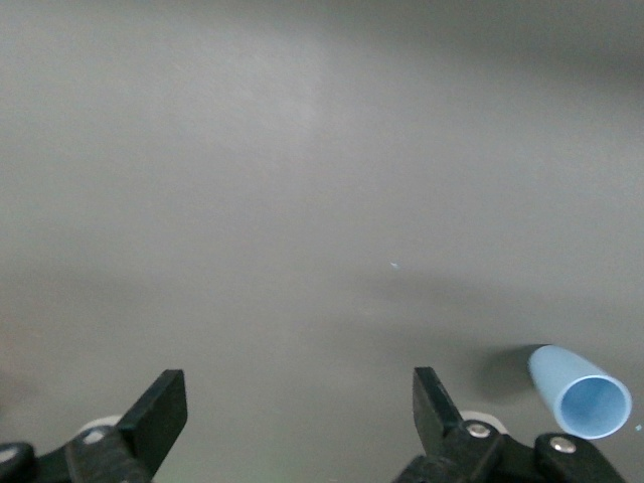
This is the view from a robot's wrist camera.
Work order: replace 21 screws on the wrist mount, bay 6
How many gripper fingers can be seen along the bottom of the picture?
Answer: Two
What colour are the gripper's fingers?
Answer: Black
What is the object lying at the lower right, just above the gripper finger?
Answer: It is a light blue, cup-like object lying on its side with its round opening showing.
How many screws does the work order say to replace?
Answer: 21 screws
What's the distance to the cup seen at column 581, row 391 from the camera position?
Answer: 50.1 cm.
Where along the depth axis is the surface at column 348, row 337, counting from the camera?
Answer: 55.1 cm.
